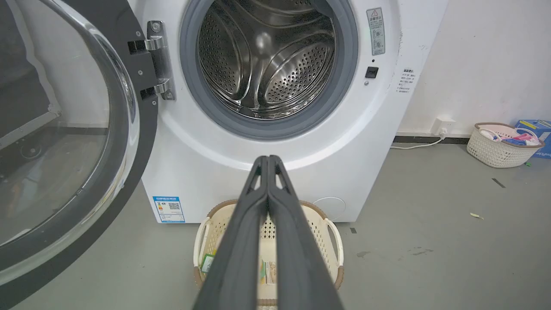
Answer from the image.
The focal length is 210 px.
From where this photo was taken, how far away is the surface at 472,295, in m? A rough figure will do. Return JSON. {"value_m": 0.52}
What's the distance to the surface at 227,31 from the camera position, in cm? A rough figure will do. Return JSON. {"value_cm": 68}
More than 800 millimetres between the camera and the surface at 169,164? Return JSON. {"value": false}
